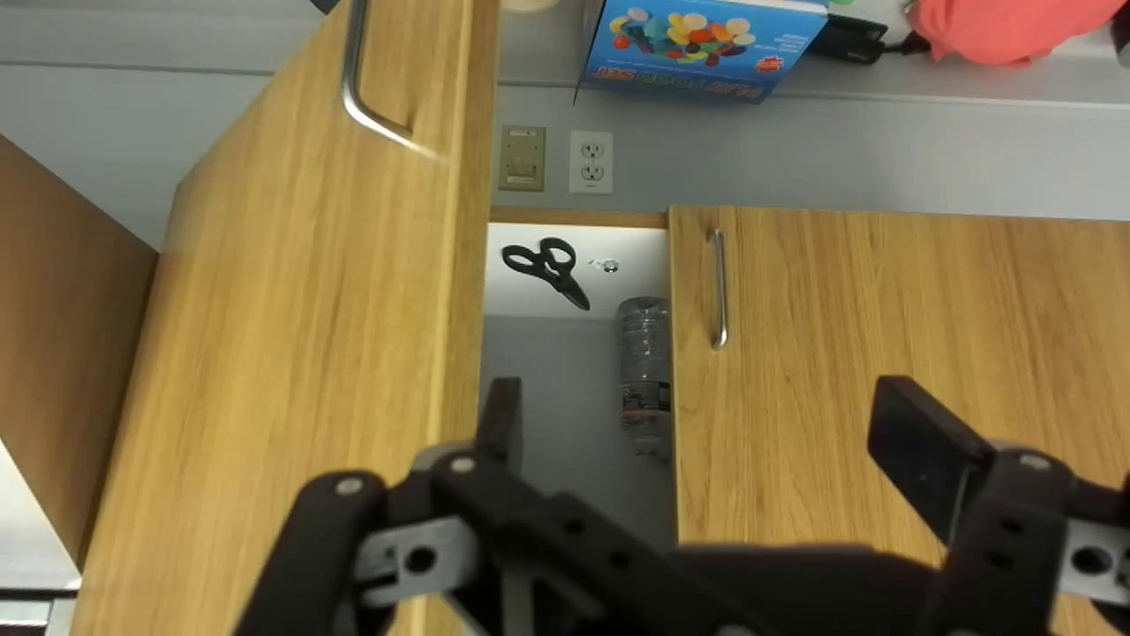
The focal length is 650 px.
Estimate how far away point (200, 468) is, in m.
0.35
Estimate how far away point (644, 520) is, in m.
0.79
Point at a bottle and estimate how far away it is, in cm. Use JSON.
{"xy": [641, 312], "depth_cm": 79.1}
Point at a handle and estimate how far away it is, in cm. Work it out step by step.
Pixel: (716, 237)
Endpoints: (716, 227), (721, 348)
Size in pixels = sqrt((721 - 716)^2 + (348 - 227)^2) = 121 px
Actual size: about 11.2 cm
Depth = focal length * actual size / size in pixels = 650 * 11.2 / 121 = 60.2 cm
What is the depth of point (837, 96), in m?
1.06
